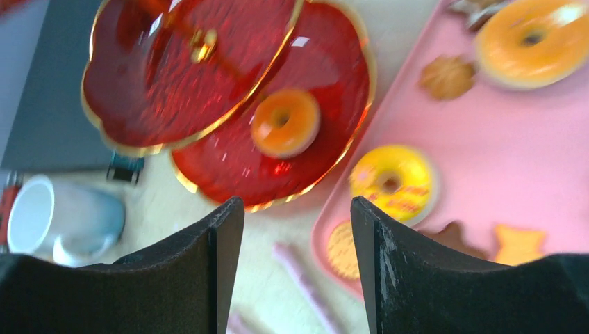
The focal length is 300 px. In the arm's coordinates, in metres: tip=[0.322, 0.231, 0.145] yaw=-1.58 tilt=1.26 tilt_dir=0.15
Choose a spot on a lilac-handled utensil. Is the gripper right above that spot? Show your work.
Lilac-handled utensil: pixel (283, 252)
Going straight down, the gripper lands at: (365, 232)
Offset right in the image ≈ -0.081 m
Offset up in the image ≈ -0.014 m
Image right, in the arm's axes = (cos(yaw), sin(yaw)) = (cos(-1.58), sin(-1.58)) = (-0.009, -1.000)
Image up, in the arm's axes = (-sin(yaw), cos(yaw)) = (1.000, -0.009)
Move = offset right × image right + offset up × image up = -0.081 × (-0.009, -1.000) + (-0.014) × (1.000, -0.009) = (-0.013, 0.081) m
Target = tip + move = (0.322, 0.231) + (-0.013, 0.081) = (0.309, 0.312) m
Distance to move = √((-0.013)² + 0.081²) = 0.082 m
Lined up (within 0.02 m)? 0.082 ≥ 0.02, so no
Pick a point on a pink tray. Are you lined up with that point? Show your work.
Pink tray: pixel (501, 138)
Going straight down, the gripper lands at: (365, 232)
Offset right in the image ≈ 0.112 m
Offset up in the image ≈ 0.065 m
Image right, in the arm's axes = (cos(yaw), sin(yaw)) = (cos(-1.58), sin(-1.58)) = (-0.009, -1.000)
Image up, in the arm's axes = (-sin(yaw), cos(yaw)) = (1.000, -0.009)
Move = offset right × image right + offset up × image up = 0.112 × (-0.009, -1.000) + 0.065 × (1.000, -0.009) = (0.064, -0.113) m
Target = tip + move = (0.322, 0.231) + (0.064, -0.113) = (0.386, 0.118) m
Distance to move = √(0.064² + (-0.113)²) = 0.130 m
Lined up (within 0.02 m)? 0.130 ≥ 0.02, so no
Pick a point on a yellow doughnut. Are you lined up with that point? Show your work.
Yellow doughnut: pixel (393, 177)
Going straight down, the gripper lands at: (365, 232)
Offset right in the image ≈ 0.032 m
Offset up in the image ≈ 0.038 m
Image right, in the arm's axes = (cos(yaw), sin(yaw)) = (cos(-1.58), sin(-1.58)) = (-0.009, -1.000)
Image up, in the arm's axes = (-sin(yaw), cos(yaw)) = (1.000, -0.009)
Move = offset right × image right + offset up × image up = 0.032 × (-0.009, -1.000) + 0.038 × (1.000, -0.009) = (0.038, -0.032) m
Target = tip + move = (0.322, 0.231) + (0.038, -0.032) = (0.360, 0.199) m
Distance to move = √(0.038² + (-0.032)²) = 0.050 m
Lined up (within 0.02 m)? 0.050 ≥ 0.02, so no
